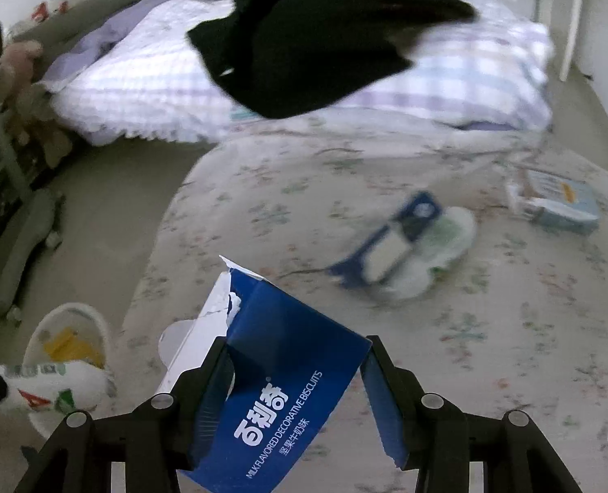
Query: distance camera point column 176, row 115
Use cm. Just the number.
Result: 50.1
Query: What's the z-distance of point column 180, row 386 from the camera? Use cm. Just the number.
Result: 7.3
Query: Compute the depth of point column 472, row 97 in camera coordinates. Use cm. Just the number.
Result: 19.9
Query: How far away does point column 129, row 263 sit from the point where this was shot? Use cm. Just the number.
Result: 72.6
